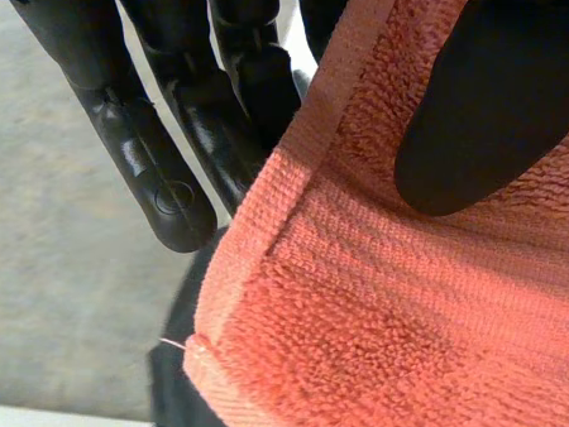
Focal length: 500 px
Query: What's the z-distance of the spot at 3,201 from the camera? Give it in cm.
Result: 56.2 centimeters
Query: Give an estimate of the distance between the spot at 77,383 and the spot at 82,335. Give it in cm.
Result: 6.4 centimeters
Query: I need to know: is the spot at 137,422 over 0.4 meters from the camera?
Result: Yes
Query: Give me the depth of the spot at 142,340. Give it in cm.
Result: 63.2 centimeters
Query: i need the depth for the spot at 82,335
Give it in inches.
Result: 24.0 inches
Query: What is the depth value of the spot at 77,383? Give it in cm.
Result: 61.7 centimeters
